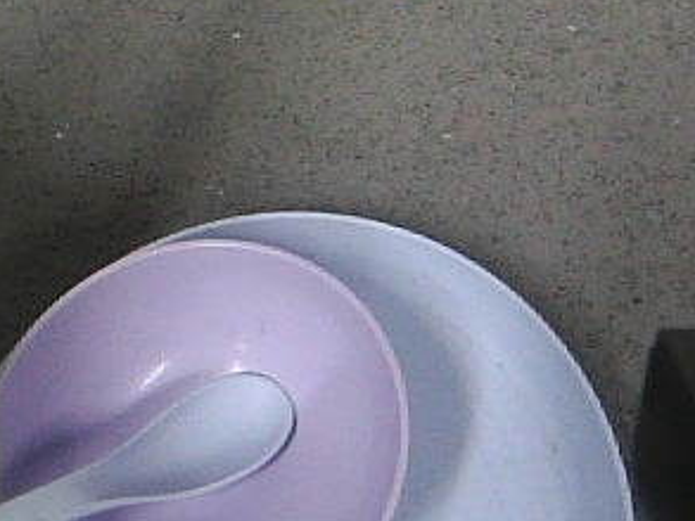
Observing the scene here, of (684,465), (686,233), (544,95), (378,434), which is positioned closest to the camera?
(684,465)

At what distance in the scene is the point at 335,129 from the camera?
49.9cm

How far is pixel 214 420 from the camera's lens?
418mm

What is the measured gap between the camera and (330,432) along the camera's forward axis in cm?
40.8

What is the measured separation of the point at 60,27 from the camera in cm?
54.1

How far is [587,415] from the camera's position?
15.76 inches

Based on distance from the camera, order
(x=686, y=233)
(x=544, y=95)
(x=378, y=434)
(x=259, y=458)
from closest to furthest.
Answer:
(x=378, y=434) → (x=259, y=458) → (x=686, y=233) → (x=544, y=95)

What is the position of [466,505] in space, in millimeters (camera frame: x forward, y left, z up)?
(407, -39, -81)

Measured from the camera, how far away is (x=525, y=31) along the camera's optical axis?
0.520 metres

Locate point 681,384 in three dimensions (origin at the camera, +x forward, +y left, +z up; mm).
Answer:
(106, -29, -11)

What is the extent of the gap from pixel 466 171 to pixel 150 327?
0.486ft

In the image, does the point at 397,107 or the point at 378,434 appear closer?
the point at 378,434

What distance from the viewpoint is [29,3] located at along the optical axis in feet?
1.807

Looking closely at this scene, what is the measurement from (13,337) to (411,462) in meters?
0.162

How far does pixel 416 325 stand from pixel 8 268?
16.8cm

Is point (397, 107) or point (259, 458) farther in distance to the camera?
point (397, 107)

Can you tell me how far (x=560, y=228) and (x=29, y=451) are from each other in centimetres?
21.4

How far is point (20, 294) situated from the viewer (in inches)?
18.44

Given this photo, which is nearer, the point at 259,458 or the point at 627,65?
the point at 259,458

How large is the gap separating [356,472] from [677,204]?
174 mm

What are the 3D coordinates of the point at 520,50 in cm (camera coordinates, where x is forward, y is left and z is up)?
(51.5, -7.7, 9.2)

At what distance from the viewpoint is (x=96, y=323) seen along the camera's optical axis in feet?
1.336

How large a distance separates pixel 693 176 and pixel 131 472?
0.808 ft
